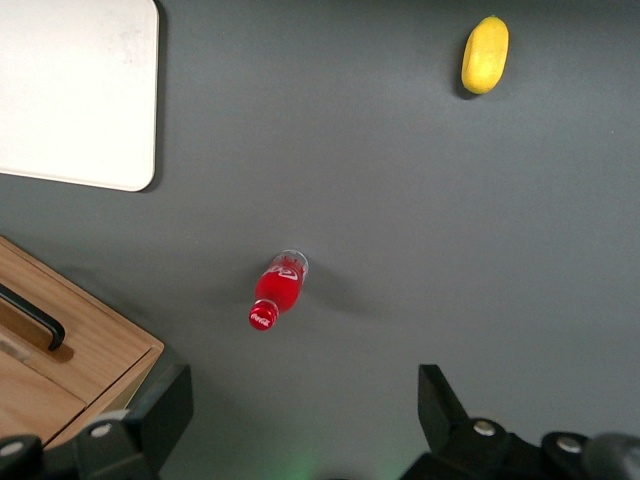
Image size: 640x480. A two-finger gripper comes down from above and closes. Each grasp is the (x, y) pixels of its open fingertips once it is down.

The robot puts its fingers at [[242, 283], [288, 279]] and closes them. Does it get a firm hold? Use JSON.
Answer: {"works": false, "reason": "misses"}

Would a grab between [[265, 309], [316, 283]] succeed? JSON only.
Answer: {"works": false, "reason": "finger_hits_object"}

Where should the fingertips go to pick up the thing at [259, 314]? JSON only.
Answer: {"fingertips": [[247, 297], [287, 317]]}

